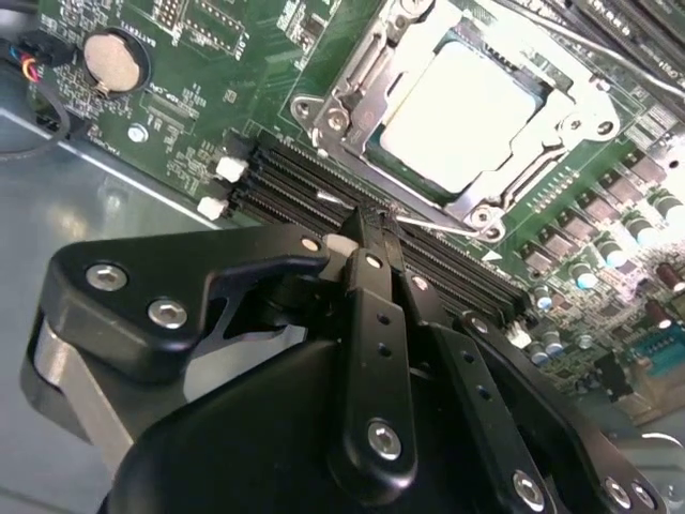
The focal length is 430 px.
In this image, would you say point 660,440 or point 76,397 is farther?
point 660,440

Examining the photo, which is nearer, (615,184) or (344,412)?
(344,412)

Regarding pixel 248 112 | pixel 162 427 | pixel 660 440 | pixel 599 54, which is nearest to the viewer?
pixel 162 427

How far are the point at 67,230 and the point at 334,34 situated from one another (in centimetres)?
11.5

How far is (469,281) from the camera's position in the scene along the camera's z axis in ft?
0.645

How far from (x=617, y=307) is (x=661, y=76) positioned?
106mm

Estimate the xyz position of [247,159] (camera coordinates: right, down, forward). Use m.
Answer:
(-0.034, -0.035, 0.156)

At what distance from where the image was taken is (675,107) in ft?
0.471

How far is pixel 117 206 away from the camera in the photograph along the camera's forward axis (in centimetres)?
16.6

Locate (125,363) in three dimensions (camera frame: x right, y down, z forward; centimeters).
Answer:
(-3.3, 1.7, 6.5)

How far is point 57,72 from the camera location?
16.0 centimetres

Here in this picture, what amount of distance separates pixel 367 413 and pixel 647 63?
148mm

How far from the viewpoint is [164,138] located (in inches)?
6.76

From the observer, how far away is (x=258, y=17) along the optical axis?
5.59 inches

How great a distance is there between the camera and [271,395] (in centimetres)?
6.9

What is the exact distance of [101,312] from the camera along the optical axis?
64 millimetres

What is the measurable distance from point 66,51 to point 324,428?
16.3cm

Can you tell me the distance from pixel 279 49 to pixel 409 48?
45 millimetres

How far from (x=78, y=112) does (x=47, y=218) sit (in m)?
0.050

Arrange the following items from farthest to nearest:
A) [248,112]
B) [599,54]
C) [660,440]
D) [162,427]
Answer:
[660,440]
[248,112]
[599,54]
[162,427]

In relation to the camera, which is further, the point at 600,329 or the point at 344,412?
the point at 600,329

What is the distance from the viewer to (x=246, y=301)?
0.106 m

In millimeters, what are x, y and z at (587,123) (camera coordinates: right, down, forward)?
(87, -46, 148)
